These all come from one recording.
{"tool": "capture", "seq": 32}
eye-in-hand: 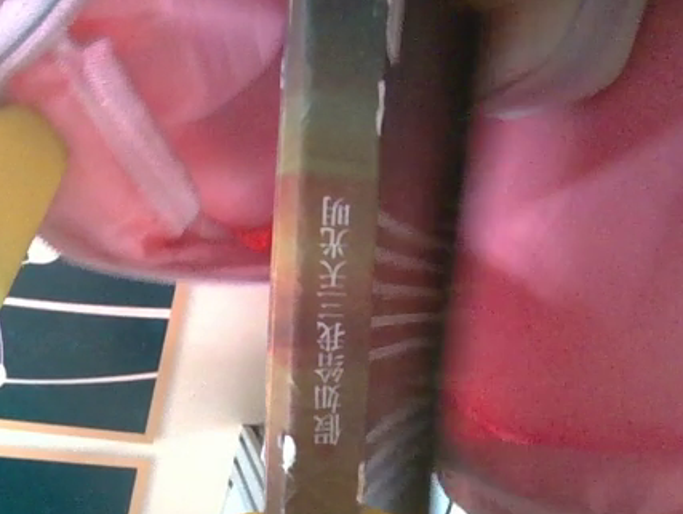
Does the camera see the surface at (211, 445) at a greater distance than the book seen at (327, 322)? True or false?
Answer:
True.
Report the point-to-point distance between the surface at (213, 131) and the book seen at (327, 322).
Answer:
94 millimetres.
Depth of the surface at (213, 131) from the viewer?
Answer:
146 millimetres.
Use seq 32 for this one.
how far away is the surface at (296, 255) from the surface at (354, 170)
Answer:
10 millimetres.
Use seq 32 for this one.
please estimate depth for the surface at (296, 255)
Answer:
63 millimetres.
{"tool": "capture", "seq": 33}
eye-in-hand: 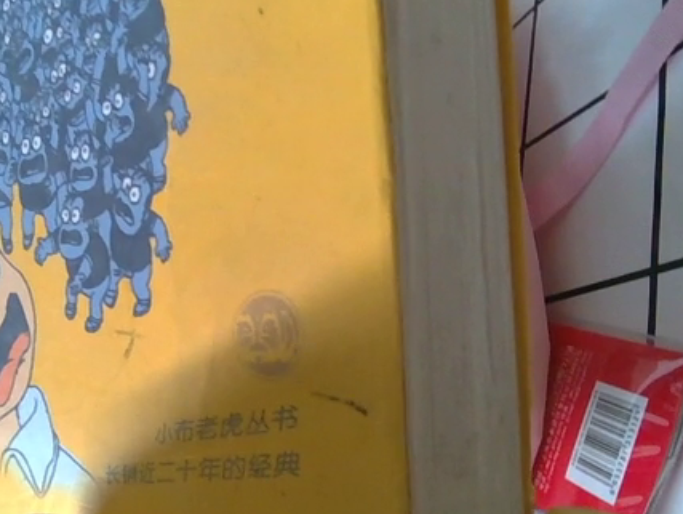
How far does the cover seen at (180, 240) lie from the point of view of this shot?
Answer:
79 millimetres.
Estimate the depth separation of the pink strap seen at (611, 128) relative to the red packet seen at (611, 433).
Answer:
71 millimetres.
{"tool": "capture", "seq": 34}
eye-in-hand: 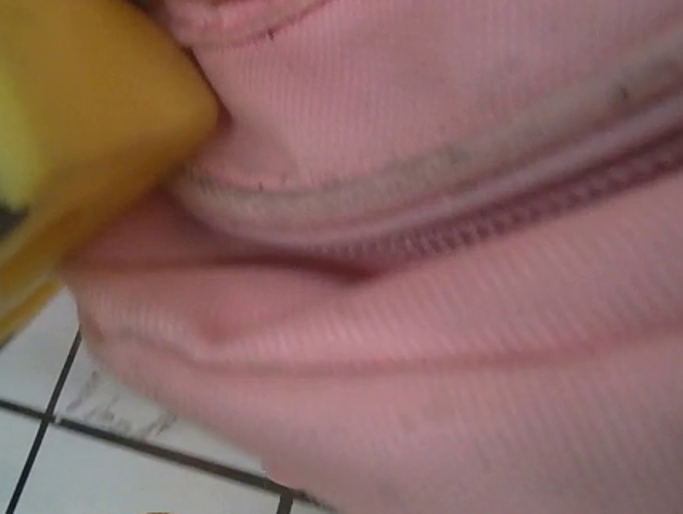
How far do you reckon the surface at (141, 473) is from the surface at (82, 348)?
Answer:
57 millimetres.
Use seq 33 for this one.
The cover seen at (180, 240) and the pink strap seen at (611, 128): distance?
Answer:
285 millimetres.
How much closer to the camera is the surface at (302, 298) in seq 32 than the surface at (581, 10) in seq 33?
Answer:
306 millimetres.
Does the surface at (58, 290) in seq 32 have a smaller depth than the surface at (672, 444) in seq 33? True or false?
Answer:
False.
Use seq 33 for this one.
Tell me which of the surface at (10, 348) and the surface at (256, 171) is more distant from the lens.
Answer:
The surface at (10, 348).
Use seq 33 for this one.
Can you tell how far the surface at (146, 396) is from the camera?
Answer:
83 millimetres.
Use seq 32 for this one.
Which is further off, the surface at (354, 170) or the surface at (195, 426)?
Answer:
The surface at (195, 426).
